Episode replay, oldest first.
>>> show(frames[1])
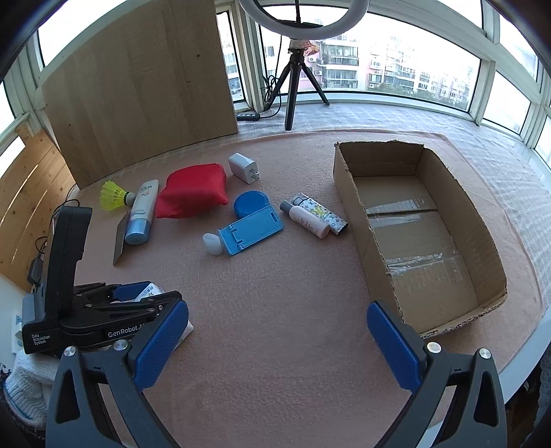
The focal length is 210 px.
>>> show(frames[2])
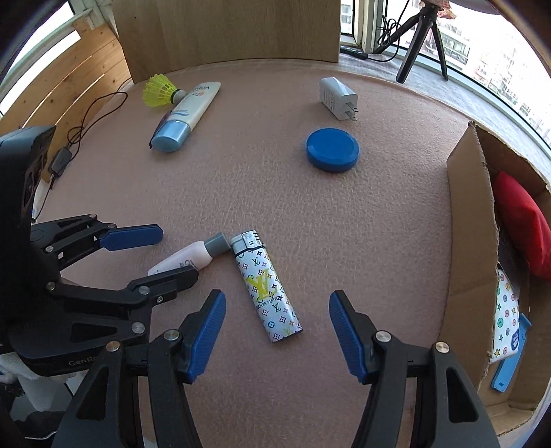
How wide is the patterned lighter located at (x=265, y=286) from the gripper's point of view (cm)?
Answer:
2.2 cm
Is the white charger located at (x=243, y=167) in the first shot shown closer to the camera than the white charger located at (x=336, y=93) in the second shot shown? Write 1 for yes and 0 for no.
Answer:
0
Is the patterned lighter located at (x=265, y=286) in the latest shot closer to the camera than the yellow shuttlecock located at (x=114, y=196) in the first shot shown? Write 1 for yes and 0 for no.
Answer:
1
